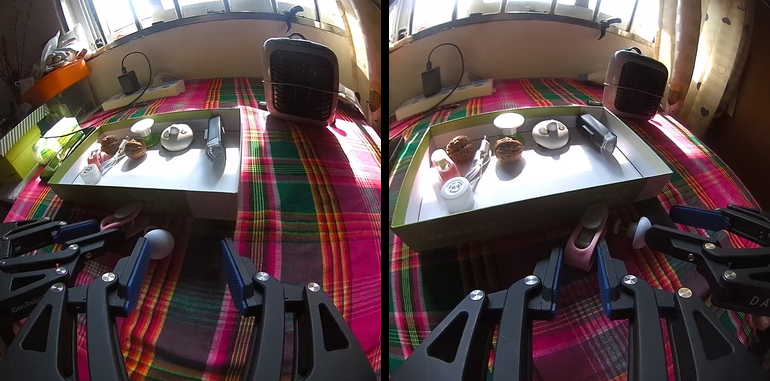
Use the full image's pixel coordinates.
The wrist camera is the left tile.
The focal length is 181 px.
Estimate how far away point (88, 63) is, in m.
0.46
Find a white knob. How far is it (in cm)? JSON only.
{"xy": [159, 243], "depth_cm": 12.8}
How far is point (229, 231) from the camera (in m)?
0.14
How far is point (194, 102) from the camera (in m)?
0.34
